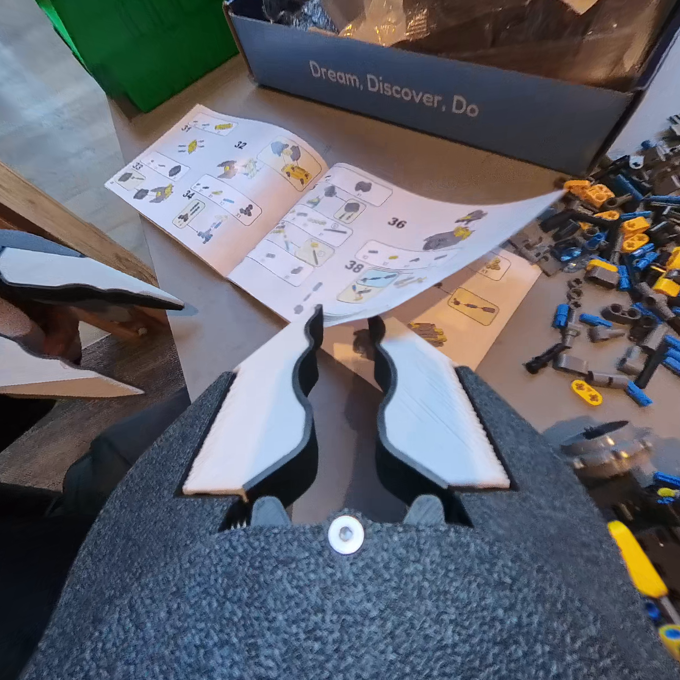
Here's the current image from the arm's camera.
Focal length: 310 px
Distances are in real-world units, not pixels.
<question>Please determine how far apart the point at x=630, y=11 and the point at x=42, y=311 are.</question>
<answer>43.0cm</answer>
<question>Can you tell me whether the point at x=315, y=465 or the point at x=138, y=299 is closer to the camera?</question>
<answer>The point at x=315, y=465</answer>
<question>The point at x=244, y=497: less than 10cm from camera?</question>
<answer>Yes</answer>
